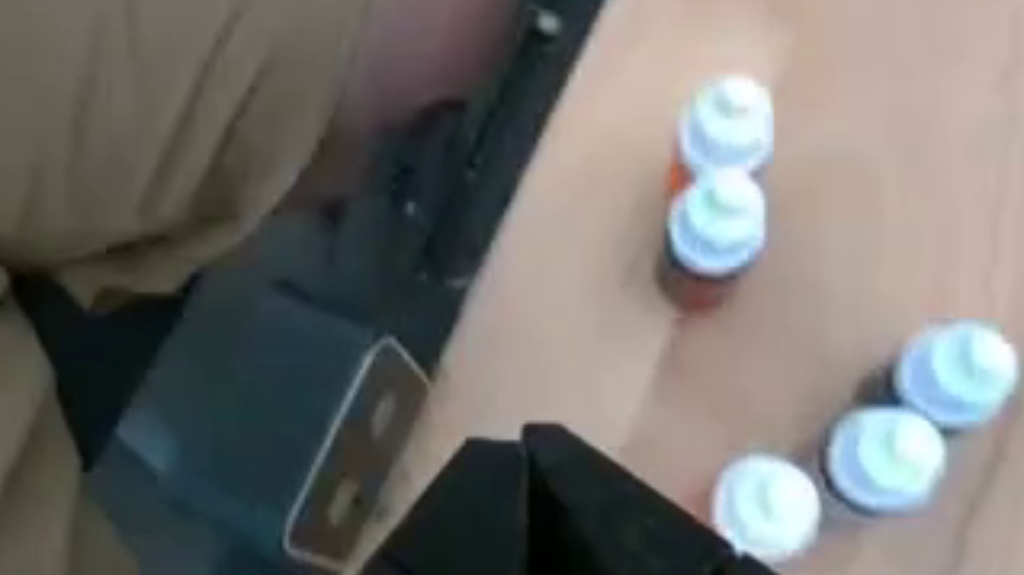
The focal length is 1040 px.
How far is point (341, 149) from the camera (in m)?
0.53
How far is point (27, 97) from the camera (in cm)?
53.1
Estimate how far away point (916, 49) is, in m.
0.24
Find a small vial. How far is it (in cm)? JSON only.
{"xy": [887, 454], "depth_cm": 17.4}
